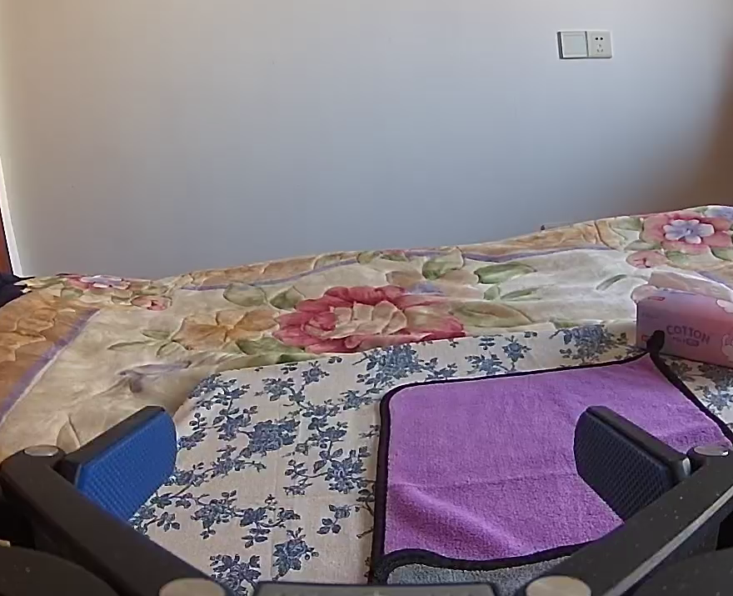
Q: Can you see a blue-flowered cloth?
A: yes
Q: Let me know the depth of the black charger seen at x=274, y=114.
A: I don't see any black charger in this image.
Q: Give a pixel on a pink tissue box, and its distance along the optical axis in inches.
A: x=710, y=328, 22.4 inches
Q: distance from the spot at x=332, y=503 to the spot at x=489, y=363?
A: about 11.2 inches
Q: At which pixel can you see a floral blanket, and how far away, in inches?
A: x=39, y=358, 29.5 inches
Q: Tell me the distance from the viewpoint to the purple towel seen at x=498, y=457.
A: about 18.9 inches
